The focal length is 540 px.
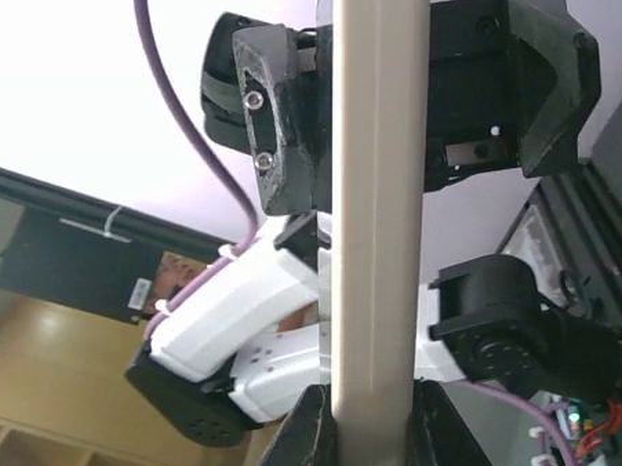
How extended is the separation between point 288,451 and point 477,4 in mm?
171

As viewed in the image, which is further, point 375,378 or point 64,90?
point 64,90

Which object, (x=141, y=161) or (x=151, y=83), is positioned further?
(x=141, y=161)

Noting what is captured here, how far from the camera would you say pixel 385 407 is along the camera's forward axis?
0.246ft

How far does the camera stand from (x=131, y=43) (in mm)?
632

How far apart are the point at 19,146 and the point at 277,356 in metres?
0.51

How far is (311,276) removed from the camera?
0.36 metres

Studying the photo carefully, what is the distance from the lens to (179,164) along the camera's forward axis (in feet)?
2.36

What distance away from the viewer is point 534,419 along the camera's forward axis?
0.50 metres

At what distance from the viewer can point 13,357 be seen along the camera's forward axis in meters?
3.51

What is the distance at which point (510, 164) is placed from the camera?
209 millimetres

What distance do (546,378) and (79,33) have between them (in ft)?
1.99

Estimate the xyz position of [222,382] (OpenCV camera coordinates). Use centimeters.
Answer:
(-7.3, 12.5, 46.1)

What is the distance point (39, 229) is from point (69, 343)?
2964 millimetres

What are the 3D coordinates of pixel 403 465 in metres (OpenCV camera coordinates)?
(0.013, 0.033, 0.077)

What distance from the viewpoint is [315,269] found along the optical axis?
13.90 inches

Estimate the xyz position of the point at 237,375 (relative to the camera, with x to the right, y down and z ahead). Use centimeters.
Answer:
(-6.1, 12.0, 46.3)

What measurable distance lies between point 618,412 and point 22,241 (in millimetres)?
866

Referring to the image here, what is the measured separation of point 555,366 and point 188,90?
501 mm

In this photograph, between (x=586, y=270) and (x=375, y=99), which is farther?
(x=586, y=270)

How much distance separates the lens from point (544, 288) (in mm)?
564

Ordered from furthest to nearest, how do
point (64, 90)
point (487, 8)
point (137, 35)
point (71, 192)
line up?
point (71, 192) → point (64, 90) → point (137, 35) → point (487, 8)

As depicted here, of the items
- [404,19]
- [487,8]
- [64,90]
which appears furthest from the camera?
[64,90]
